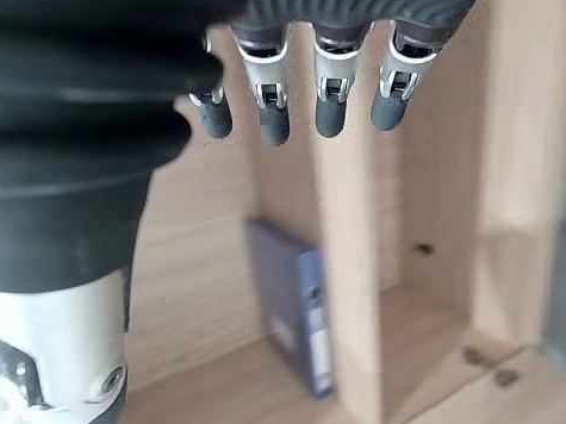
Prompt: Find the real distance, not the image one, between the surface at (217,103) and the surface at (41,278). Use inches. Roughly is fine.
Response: I get 5 in.

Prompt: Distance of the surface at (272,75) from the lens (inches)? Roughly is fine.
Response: About 6 in.

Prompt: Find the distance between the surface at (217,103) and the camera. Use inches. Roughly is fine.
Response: Depth: 6 in.

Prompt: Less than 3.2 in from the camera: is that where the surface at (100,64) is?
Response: yes

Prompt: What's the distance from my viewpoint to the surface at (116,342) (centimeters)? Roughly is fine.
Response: Roughly 7 cm from the viewpoint.

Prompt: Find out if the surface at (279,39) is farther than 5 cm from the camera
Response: yes

